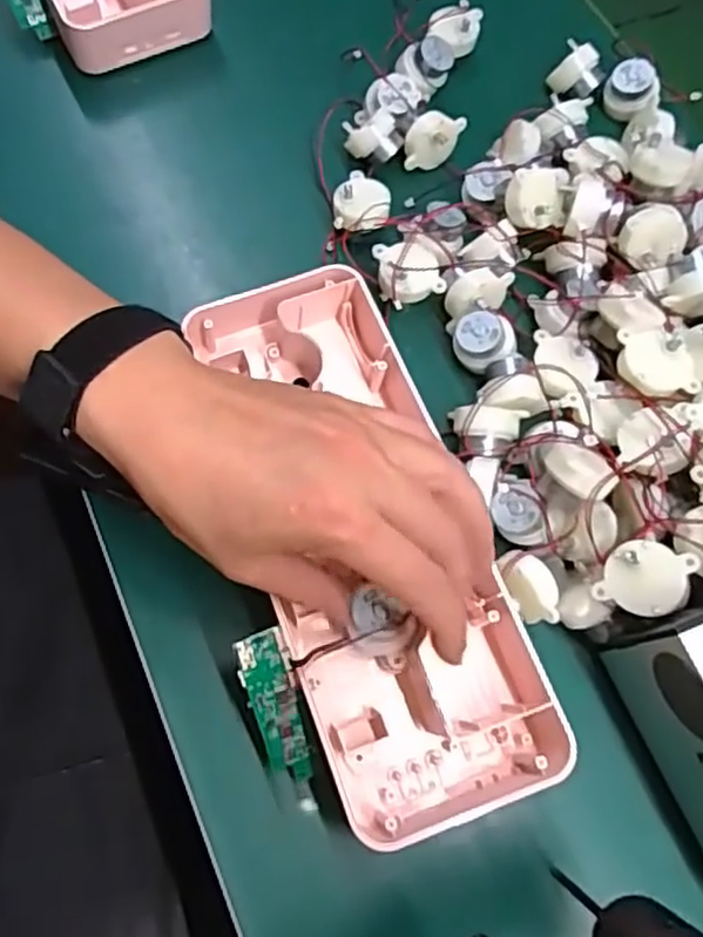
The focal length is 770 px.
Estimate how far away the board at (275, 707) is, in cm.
33.1
